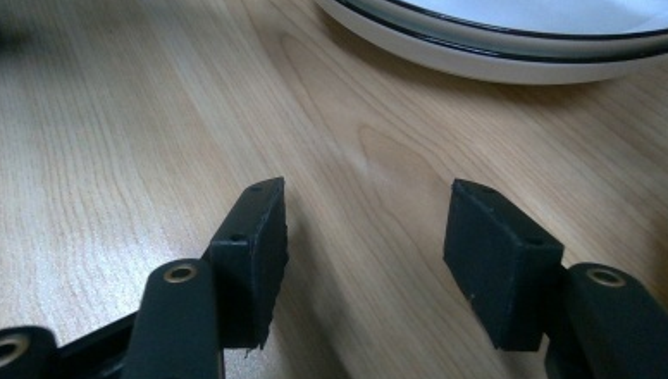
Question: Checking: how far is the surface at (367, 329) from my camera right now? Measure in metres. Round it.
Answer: about 0.10 m

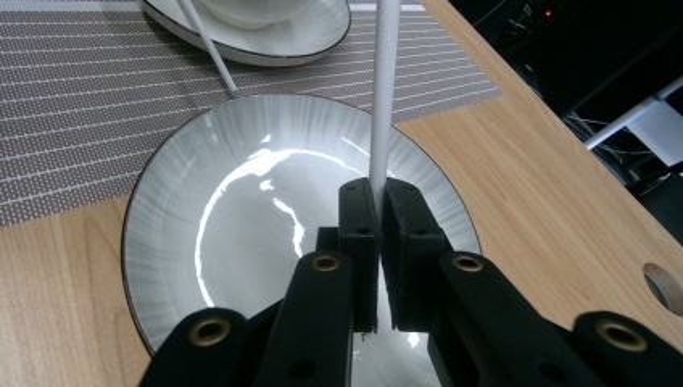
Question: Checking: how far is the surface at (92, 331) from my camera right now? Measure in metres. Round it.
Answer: about 0.15 m

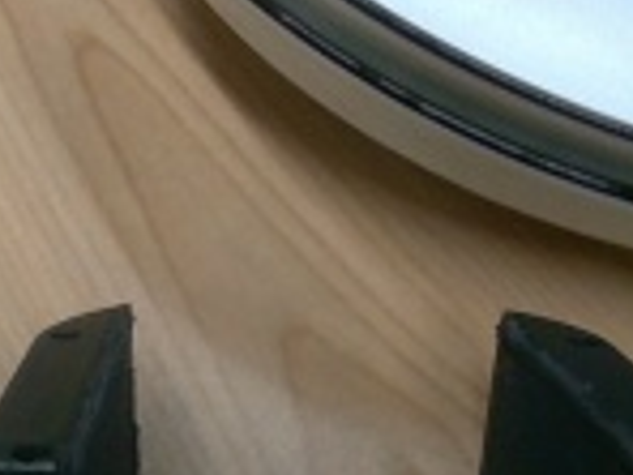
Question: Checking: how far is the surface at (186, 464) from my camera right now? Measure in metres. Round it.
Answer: about 0.11 m

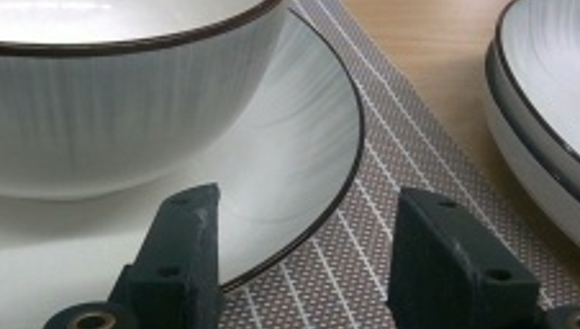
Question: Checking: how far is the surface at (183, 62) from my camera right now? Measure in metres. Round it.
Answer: about 0.10 m

